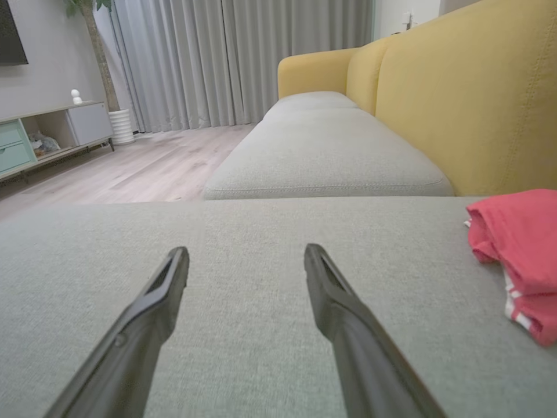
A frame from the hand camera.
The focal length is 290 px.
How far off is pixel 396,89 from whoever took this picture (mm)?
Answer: 1156
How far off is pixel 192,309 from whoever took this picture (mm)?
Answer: 230
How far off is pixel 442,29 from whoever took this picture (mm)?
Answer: 812
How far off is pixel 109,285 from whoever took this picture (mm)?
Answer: 262
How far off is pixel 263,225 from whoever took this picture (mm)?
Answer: 357
